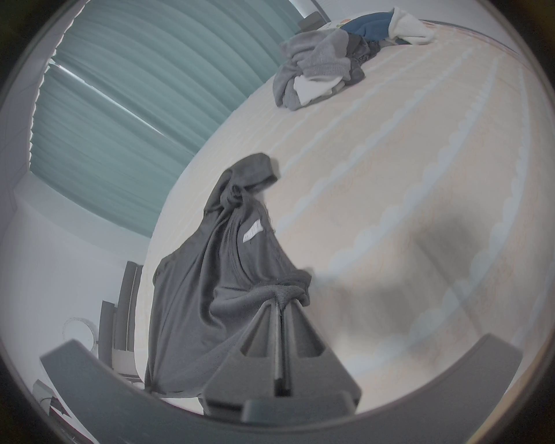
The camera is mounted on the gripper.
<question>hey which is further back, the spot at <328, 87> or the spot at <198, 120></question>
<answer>spot at <198, 120></answer>
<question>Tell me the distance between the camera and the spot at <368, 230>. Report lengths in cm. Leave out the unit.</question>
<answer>11.0</answer>
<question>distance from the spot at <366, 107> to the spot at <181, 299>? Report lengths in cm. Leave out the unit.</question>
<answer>43.1</answer>
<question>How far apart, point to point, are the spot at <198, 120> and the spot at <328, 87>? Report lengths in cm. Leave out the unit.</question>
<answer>143.4</answer>
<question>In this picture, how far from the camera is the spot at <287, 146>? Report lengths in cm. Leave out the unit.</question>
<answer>23.4</answer>
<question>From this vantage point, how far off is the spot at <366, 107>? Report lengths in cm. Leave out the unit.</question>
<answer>15.9</answer>
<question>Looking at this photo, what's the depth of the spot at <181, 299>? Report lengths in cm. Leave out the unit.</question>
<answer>22.5</answer>
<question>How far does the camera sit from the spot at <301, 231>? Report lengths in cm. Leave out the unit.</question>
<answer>15.1</answer>
